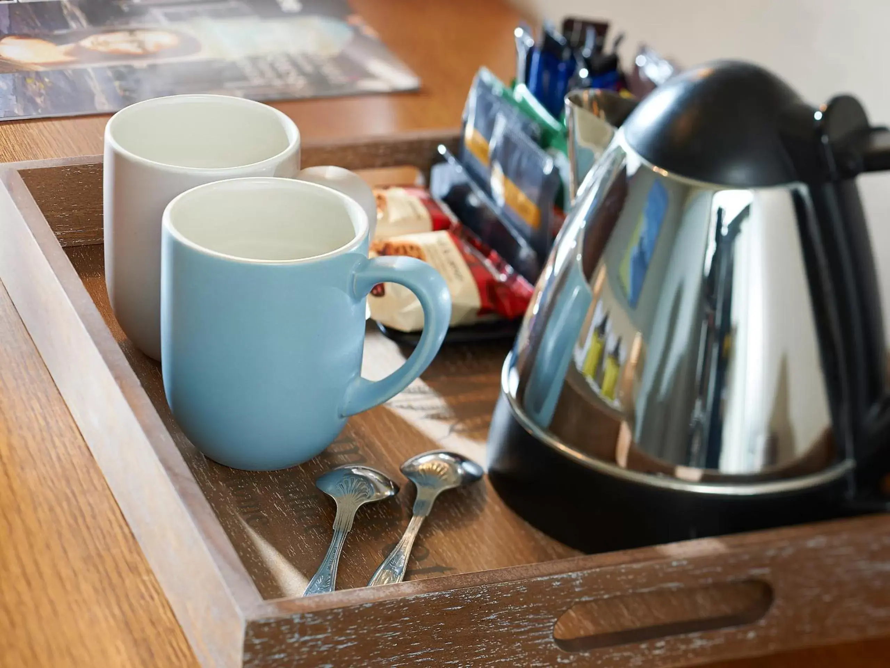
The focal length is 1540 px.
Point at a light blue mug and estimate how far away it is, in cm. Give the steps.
Location: (276, 319)
Edges: (270, 468), (281, 180)
Span in pixels = √((281 − 270)² + (468 − 180)²) = 288 px
True span ≈ 11.5 cm
Distance = focal length × true span / span in pixels = 1540 × 11.5 / 288 = 61.5 cm
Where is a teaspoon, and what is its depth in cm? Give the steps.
Location: (428, 489)
Edges: (375, 585), (453, 453)
Span in pixels = √((453 − 375)² + (585 − 453)²) = 153 px
True span ≈ 6.5 cm
Distance = focal length × true span / span in pixels = 1540 × 6.5 / 153 = 65.4 cm
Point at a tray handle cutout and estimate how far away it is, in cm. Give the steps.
Location: (660, 614)
Edges: (553, 631), (773, 596)
Span in pixels = √((773 − 553)² + (631 − 596)²) = 223 px
True span ≈ 9.0 cm
Distance = focal length × true span / span in pixels = 1540 × 9.0 / 223 = 62.2 cm
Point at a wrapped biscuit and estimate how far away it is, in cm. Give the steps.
Location: (462, 280)
Edges: (375, 287), (530, 283)
Span in pixels = √((530 − 375)² + (287 − 283)²) = 155 px
True span ≈ 7.6 cm
Distance = focal length × true span / span in pixels = 1540 × 7.6 / 155 = 75.5 cm
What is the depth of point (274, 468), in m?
0.643
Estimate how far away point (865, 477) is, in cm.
62.7
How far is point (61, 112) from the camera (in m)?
0.796
